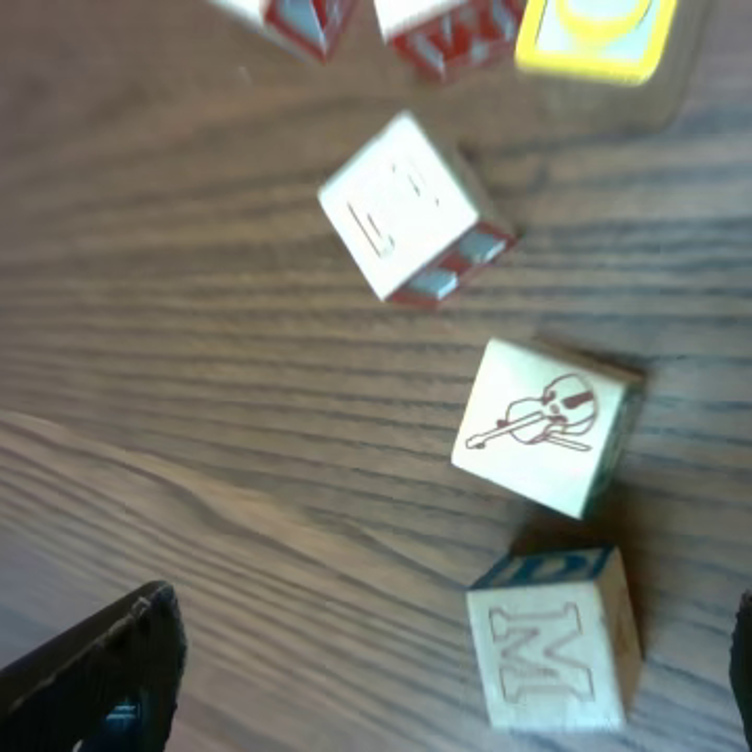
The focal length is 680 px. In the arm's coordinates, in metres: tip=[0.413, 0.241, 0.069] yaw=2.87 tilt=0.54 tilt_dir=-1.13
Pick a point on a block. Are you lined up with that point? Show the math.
Block: pixel (558, 642)
Spot straight below the gripper: (569, 508)
Error right in the picture: about 0.005 m
Error up in the picture: about -0.020 m
Picture right, in the arm's axes = (cos(yaw), sin(yaw)) = (cos(2.87), sin(2.87)) = (-0.963, 0.268)
Picture up, in the arm's axes = (-sin(yaw), cos(yaw)) = (-0.268, -0.963)
Move = error right * picture right + error up * picture up = 0.005 * (-0.963, 0.268) + (-0.020) * (-0.268, -0.963) = (0.001, 0.021) m
Goal = tip + move = (0.413, 0.241) + (0.001, 0.021) = (0.414, 0.262) m
Length of the move = sqrt(0.001^2 + 0.021^2) = 0.021 m
Lined up (within 0.02 m)? 0.021 >= 0.02, so no
